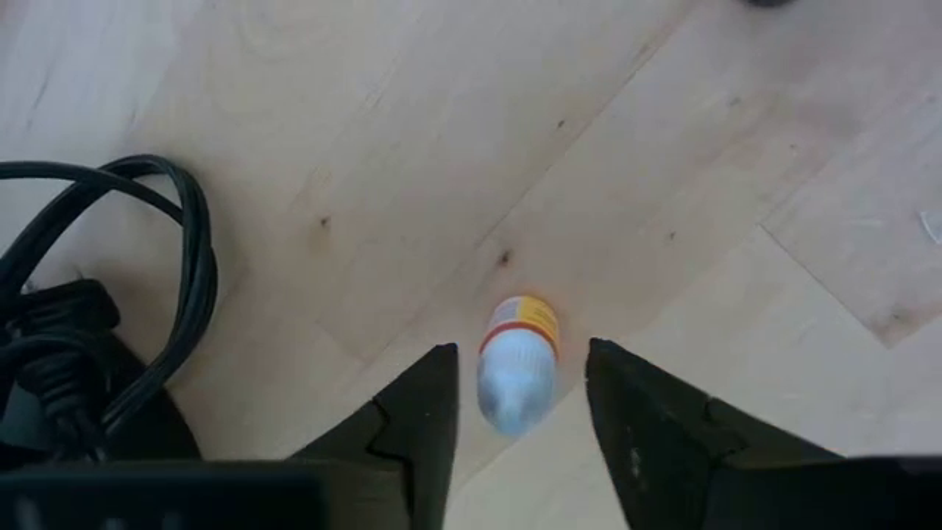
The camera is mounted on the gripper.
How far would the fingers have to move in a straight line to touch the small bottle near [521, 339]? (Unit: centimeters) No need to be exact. 1 cm
